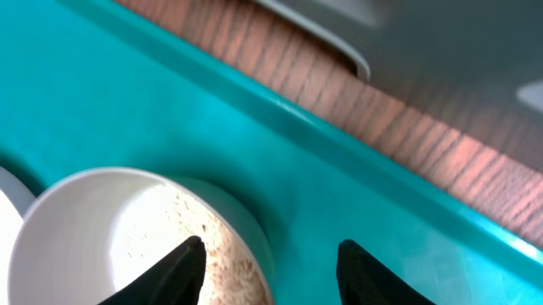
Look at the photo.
### How much does the wrist need to advance for the fingertips to be even with the teal serving tray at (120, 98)?
7.9 cm

### How much does the wrist need to advance for the fingertips to be even with the bowl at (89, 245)?
3.4 cm

### In the end effector frame, what up/down move lines me up with the teal serving tray?
3.3 cm up

